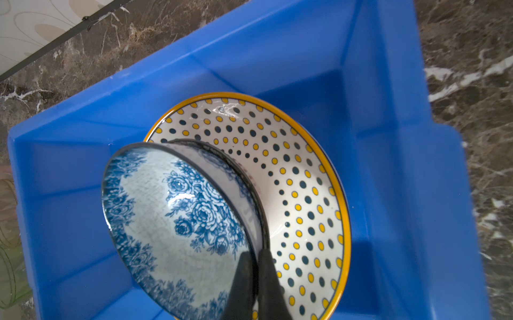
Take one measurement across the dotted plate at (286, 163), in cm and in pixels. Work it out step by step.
Actual size ≈ 16.6 cm
Edge pixels: (194, 97), (346, 280)
Size in the image = √((346 - 194)² + (280 - 97)²) = 238 px
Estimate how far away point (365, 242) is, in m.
0.164
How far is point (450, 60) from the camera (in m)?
0.140
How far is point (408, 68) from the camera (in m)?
0.072
